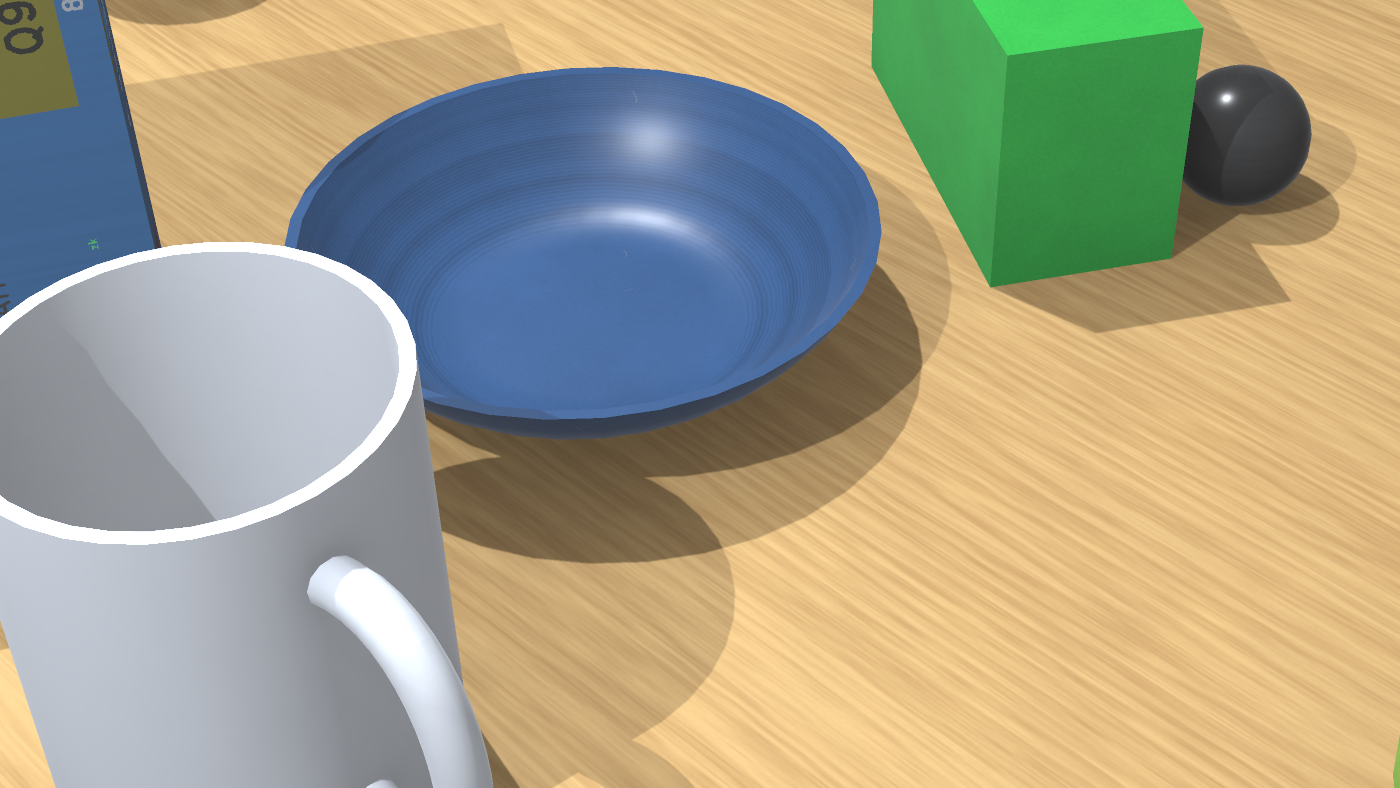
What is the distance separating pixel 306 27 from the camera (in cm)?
66.9

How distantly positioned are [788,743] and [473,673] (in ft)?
0.23

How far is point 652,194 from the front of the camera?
58.0cm

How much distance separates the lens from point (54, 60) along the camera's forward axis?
1.524 feet

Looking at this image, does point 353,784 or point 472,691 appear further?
point 472,691

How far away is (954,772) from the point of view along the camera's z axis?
1.442 feet

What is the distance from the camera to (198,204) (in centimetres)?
59.8

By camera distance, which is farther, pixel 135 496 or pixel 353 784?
pixel 135 496

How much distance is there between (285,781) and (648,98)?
0.822 feet

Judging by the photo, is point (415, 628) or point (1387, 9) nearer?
point (415, 628)

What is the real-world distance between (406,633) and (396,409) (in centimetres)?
4.1

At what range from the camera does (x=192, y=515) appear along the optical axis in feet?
1.47

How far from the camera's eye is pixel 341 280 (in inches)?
15.79

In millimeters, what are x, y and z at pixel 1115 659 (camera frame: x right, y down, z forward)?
(88, 56, 462)

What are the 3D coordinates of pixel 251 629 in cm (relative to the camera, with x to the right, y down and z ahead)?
(-7.5, 3.9, 36.4)

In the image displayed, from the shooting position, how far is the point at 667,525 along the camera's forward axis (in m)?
0.50

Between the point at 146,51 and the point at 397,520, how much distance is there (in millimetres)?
330
